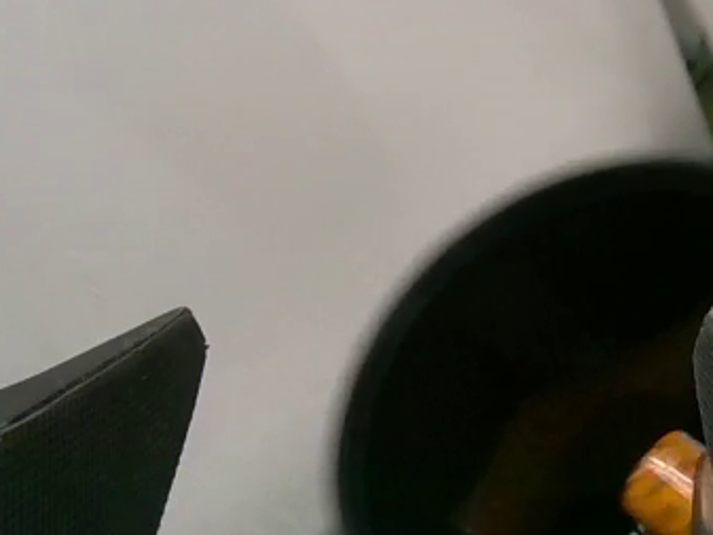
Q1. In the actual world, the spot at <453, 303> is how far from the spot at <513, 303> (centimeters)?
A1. roughly 3.5 cm

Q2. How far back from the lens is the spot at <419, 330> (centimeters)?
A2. Maybe 43.1 cm.

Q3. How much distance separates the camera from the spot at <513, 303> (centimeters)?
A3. Somewhere near 44.6 cm.

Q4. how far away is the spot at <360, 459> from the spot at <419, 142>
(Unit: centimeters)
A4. Roughly 32.5 cm.

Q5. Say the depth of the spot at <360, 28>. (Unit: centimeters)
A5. Estimated at 59.1 cm.

